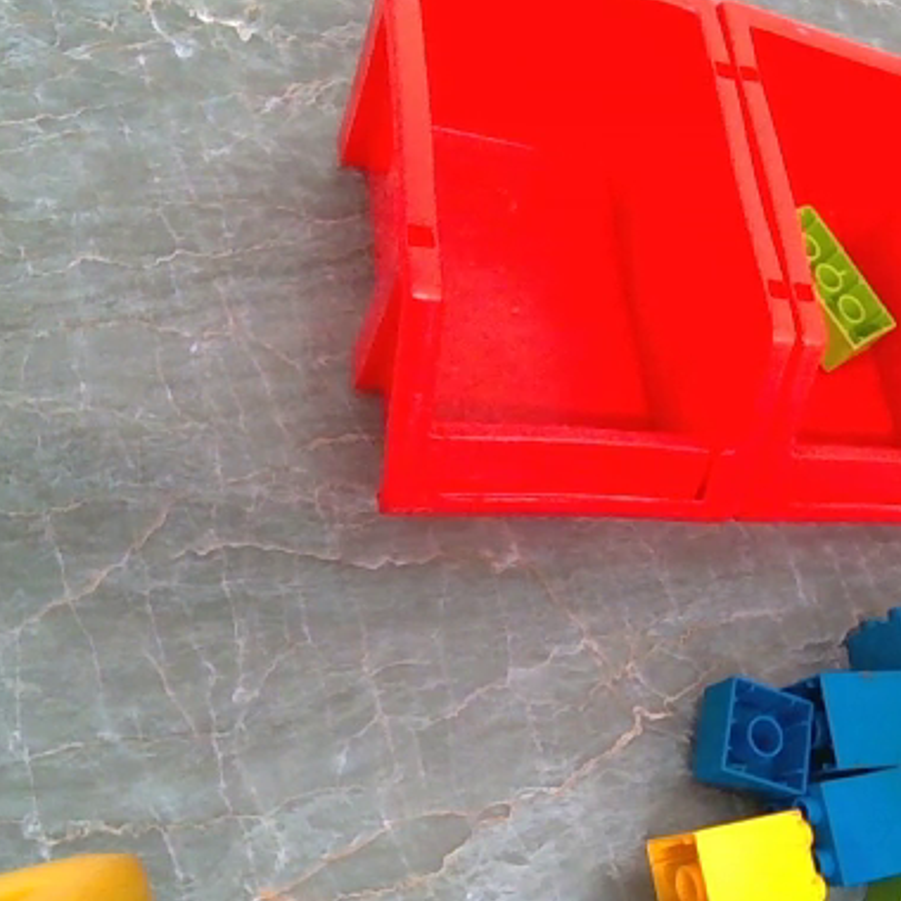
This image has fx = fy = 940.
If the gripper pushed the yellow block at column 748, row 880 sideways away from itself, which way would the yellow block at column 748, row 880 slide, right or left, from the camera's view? Right.
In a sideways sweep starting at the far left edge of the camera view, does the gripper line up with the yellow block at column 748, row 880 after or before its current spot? After.
